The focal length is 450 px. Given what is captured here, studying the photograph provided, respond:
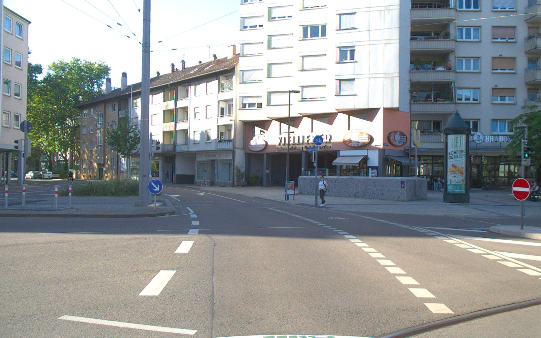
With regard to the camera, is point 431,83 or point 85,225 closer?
point 85,225

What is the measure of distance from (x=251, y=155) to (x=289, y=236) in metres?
39.2

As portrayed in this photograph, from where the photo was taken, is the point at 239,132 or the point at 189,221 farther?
the point at 239,132

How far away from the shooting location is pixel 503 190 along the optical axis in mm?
42384

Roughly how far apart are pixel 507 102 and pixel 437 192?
10713 millimetres

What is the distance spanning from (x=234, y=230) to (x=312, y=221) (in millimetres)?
4851

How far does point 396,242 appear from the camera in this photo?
11.3 metres

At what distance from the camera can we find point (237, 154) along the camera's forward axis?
51.0 metres

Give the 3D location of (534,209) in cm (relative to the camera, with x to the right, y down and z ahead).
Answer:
(1522, 240, 2666)

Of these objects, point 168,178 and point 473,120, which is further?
point 168,178

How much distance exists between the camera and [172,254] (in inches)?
351

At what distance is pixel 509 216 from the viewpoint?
72.9 feet

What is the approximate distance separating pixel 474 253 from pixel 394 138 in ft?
101

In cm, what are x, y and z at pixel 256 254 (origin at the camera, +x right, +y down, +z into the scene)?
(-38, 169, 913)

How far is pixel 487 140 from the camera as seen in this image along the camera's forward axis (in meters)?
40.6

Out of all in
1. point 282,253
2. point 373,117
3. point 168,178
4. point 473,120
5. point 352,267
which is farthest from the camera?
point 168,178

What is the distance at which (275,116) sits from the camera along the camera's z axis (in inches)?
1818

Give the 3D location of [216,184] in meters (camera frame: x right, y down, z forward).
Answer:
(-6.86, 2.04, 53.34)

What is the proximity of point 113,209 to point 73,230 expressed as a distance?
366 inches

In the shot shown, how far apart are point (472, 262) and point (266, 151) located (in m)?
40.9

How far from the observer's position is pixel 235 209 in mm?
24428

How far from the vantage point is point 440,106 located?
41530mm

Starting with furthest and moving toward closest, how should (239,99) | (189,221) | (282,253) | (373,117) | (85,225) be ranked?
(239,99)
(373,117)
(189,221)
(85,225)
(282,253)
